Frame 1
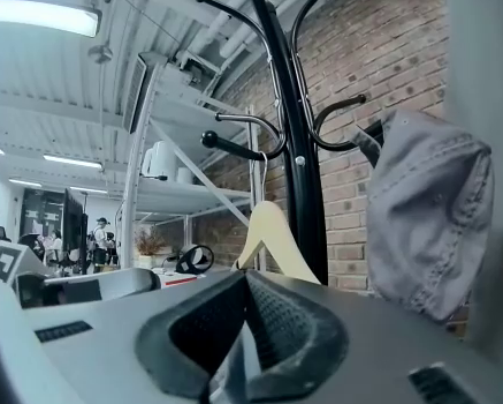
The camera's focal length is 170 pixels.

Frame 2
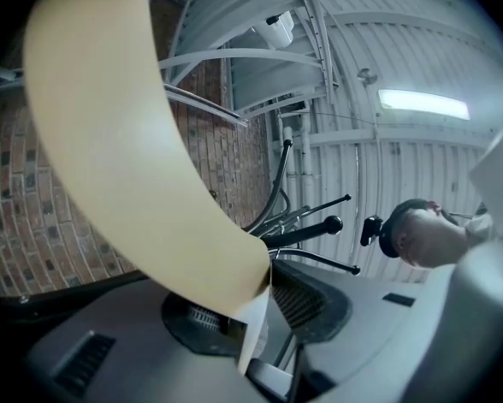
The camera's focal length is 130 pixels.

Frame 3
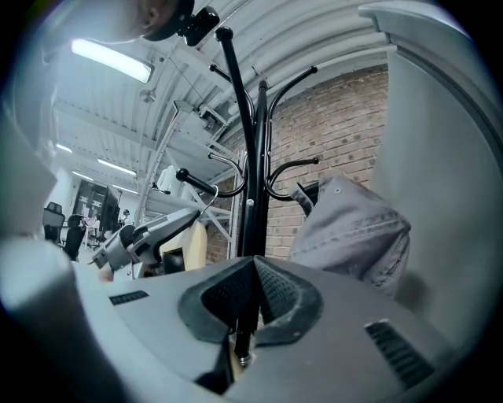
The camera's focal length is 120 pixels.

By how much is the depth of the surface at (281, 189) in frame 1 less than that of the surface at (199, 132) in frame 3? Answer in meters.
0.558 m

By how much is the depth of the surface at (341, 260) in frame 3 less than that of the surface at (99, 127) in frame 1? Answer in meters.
2.037 m

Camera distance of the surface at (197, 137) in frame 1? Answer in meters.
1.090 m

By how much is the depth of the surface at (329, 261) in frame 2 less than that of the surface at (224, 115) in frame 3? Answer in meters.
0.994 m

